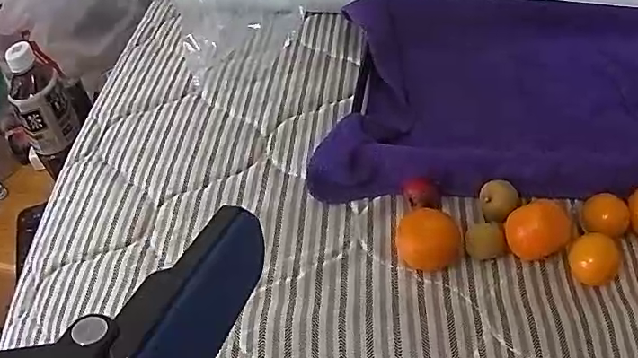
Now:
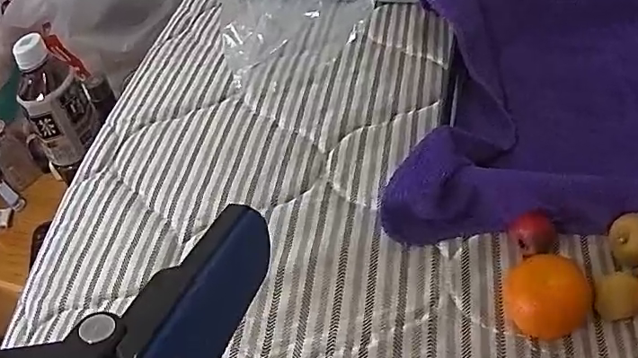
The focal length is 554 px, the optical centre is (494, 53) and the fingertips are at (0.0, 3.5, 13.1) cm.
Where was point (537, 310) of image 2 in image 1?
[417, 248]
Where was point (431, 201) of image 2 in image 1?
[344, 170]
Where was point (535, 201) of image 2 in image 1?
[423, 170]
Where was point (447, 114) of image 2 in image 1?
[359, 104]
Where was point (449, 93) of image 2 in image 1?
[362, 87]
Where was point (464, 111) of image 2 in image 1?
[373, 101]
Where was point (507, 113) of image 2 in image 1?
[406, 102]
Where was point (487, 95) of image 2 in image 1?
[390, 88]
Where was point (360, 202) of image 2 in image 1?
[292, 173]
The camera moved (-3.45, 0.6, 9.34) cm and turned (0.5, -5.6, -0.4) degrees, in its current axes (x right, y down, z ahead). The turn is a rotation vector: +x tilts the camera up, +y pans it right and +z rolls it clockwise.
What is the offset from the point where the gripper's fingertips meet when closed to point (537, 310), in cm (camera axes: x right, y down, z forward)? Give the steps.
Match in image 1: (417, 248)
Lens distortion: too large to triangulate
Depth by eye ≈ 22.4 cm
Right of the camera ≈ 1.9 cm
Down from the camera ≈ 11.3 cm
From the fingertips = (right, down, depth) - fingertips = (1.9, 11.3, 22.4) - (0.0, 3.5, 13.1) = (1.9, 7.8, 9.3) cm
If I closed now, would that point be between the fingertips? no
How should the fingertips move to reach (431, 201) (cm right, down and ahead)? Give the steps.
Match in image 1: (344, 170)
Lens distortion: too large to triangulate
Depth by eye ≈ 26.7 cm
Right of the camera ≈ -3.1 cm
Down from the camera ≈ 7.4 cm
From the fingertips = (right, down, depth) - fingertips = (-3.1, 7.4, 26.7) - (0.0, 3.5, 13.1) = (-3.1, 3.9, 13.6) cm
If I closed now, would that point be between the fingertips? no
